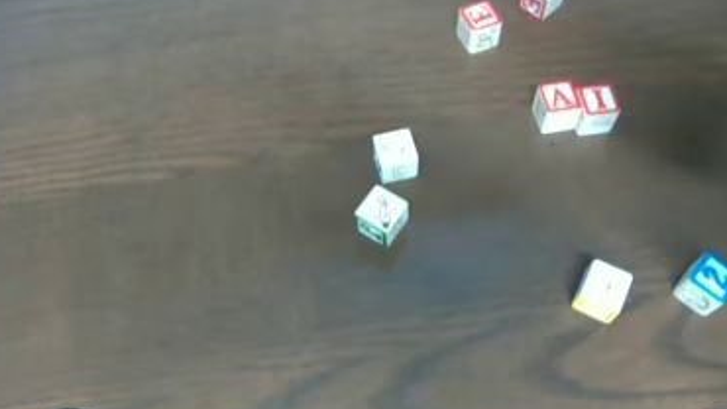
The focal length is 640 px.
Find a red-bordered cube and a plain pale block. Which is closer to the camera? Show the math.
Red-bordered cube: pixel (555, 101), depth ≈ 52.3 cm
Plain pale block: pixel (600, 303), depth ≈ 45.0 cm
Compare the depths: 45.0 < 52.3
Closer: plain pale block
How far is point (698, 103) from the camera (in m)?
0.558
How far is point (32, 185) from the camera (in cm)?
52.8
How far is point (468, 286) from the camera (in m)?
0.485
